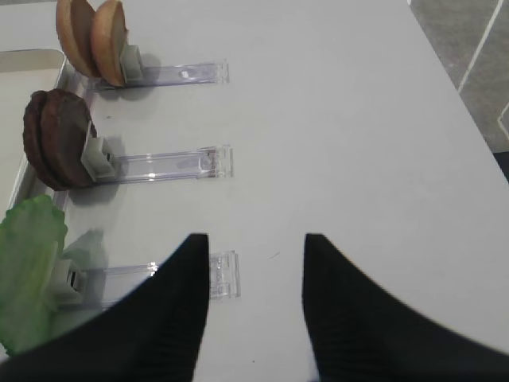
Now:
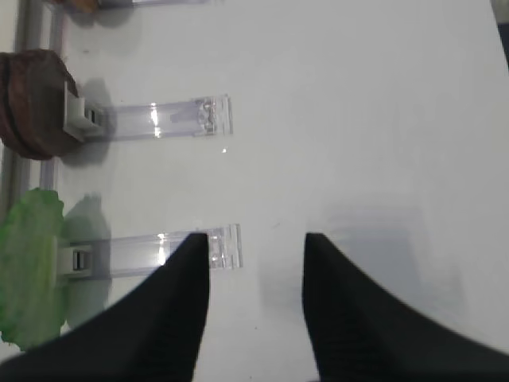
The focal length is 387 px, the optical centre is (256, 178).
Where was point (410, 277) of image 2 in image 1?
[416, 305]
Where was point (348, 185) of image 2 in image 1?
[344, 218]
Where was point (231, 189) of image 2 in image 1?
[230, 223]
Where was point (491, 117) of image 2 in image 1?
[468, 162]
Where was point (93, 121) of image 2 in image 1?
[108, 160]
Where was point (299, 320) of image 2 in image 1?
[301, 351]
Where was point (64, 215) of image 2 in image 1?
[66, 244]
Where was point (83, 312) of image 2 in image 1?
hidden
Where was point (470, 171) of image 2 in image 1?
[458, 206]
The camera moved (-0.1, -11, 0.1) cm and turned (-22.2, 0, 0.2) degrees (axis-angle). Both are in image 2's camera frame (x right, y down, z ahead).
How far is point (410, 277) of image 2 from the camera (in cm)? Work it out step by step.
Match in image 1: (416, 305)
Lens distortion: small
With the camera's turn undone = (416, 305) rotated by (22.2, 0, -0.2) degrees = (409, 150)
Shift in y = 150 - 277 = -127 px
Pixels from centre = 150 - 178 = -28 px
Depth = (focal length · move down - pixels from centre · move ahead) / shift = (387 · (-11) - (-28) · 0.1) / (-127) = (-4257 - (-2.8)) / (-127) = -4254.2 / (-127) = 33.5 cm
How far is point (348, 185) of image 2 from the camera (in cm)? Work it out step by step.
Match in image 1: (344, 218)
Lens distortion: small
With the camera's turn undone = (344, 218) rotated by (22.2, 0, -0.2) degrees = (347, 65)
Shift in y = 65 - 185 = -120 px
Pixels from centre = 65 - 178 = -113 px
Depth = (focal length · move down - pixels from centre · move ahead) / shift = (387 · (-11) - (-113) · 0.1) / (-120) = (-4257 - (-11.3)) / (-120) = -4245.7 / (-120) = 35.4 cm
